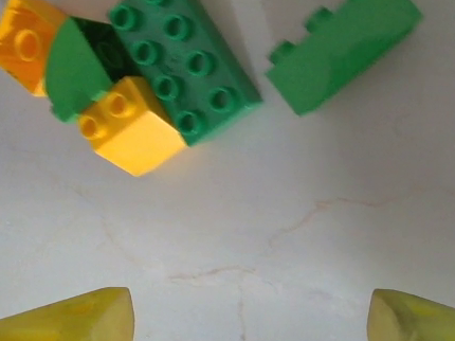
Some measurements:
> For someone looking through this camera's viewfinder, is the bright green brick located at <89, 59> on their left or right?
left
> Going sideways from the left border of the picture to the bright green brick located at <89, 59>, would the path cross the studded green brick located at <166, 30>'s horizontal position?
no
